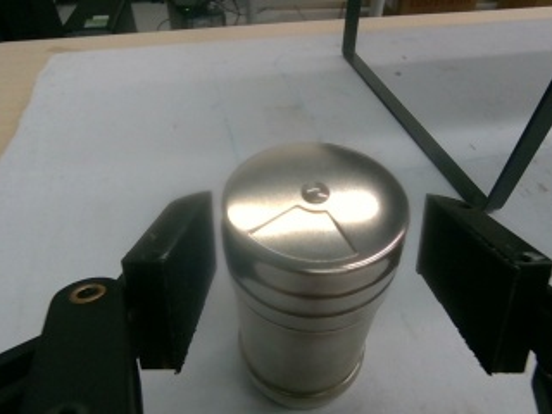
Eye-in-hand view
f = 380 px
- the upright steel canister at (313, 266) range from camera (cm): 7.0
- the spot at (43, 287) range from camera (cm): 15.8
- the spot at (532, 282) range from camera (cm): 6.5
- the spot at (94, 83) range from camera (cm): 28.2
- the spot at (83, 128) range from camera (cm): 24.0
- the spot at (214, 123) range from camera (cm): 24.5
